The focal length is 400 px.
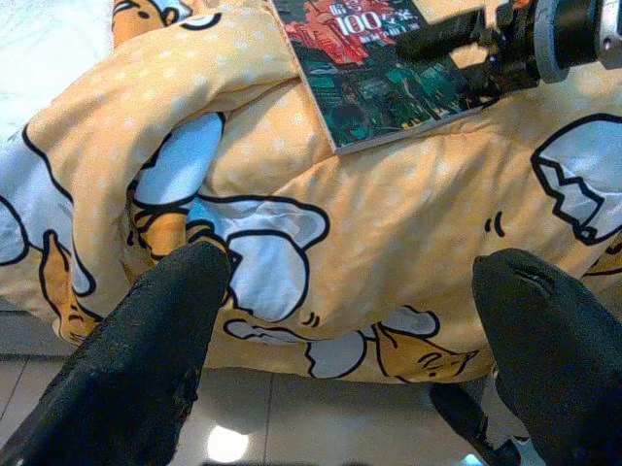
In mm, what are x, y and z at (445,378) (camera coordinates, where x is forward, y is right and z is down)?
(609, 201, 222)

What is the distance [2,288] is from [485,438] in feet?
2.47

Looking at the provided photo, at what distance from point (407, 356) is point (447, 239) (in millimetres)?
258

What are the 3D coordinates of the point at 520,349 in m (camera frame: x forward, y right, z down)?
(0.080, 0.042, 0.024)

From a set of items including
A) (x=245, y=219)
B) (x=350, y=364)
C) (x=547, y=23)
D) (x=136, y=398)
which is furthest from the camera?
(x=350, y=364)

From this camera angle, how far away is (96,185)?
1.071 ft

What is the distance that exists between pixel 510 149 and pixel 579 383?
32.4 centimetres

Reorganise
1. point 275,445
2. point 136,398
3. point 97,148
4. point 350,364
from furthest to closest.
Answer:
point 275,445 > point 350,364 > point 97,148 > point 136,398

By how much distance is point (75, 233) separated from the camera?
34.9 cm

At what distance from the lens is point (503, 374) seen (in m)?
0.08

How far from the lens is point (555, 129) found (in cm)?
34.4

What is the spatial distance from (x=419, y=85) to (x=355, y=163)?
0.316 feet

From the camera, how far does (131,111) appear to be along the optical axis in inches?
12.52

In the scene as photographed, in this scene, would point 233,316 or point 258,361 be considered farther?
point 258,361

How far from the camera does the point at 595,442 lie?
0.06 metres

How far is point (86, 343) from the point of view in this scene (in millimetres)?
61

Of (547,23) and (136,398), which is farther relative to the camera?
(547,23)

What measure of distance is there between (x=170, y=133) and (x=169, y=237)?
0.09 m

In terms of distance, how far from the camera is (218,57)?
1.085ft

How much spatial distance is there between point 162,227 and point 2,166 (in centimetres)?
16.2

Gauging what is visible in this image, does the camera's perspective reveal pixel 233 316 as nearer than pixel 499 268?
No

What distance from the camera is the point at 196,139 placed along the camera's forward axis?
1.127 feet

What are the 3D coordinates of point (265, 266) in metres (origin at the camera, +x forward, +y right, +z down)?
(0.387, -0.048, 0.032)
